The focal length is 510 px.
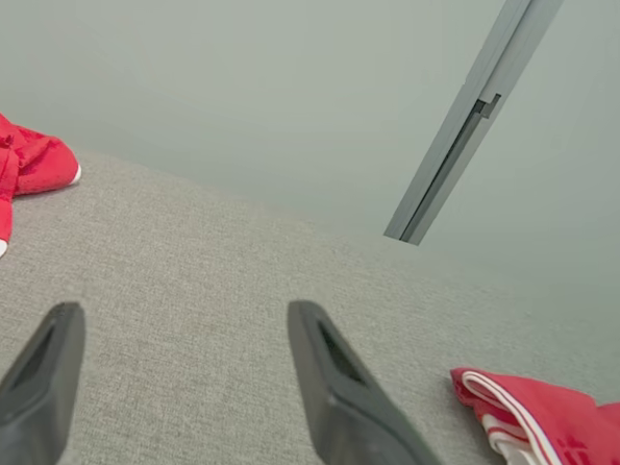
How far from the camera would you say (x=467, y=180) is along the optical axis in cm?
87.0

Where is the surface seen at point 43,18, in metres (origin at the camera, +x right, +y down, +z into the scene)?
(-0.372, -0.306, 0.678)

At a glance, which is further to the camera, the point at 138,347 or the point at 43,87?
the point at 43,87

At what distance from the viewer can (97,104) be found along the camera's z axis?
2.415ft

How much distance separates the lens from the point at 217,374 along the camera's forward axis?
255 millimetres

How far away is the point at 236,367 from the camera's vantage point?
264mm

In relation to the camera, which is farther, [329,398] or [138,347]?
[138,347]

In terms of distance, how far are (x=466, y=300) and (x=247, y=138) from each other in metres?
0.451

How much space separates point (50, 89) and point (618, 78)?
2.673ft

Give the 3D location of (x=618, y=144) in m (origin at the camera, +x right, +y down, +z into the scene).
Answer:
(0.447, -0.127, 0.862)

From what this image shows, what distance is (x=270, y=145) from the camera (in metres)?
0.797

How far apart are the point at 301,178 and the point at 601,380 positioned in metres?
0.509

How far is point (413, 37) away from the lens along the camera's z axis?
2.491 ft

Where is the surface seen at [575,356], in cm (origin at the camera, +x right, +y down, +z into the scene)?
(20.6, 9.9, 43.9)

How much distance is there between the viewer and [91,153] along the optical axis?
451 millimetres

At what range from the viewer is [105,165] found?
44.2 cm

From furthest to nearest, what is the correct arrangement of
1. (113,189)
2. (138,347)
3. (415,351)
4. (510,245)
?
(510,245), (113,189), (415,351), (138,347)

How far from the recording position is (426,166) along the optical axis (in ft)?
2.771

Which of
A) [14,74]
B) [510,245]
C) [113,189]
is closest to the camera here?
[113,189]

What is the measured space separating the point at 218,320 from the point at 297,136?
1.777 feet

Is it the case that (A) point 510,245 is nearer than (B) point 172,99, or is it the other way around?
(B) point 172,99

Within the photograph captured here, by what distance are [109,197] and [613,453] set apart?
14.03 inches

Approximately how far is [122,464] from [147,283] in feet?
0.418
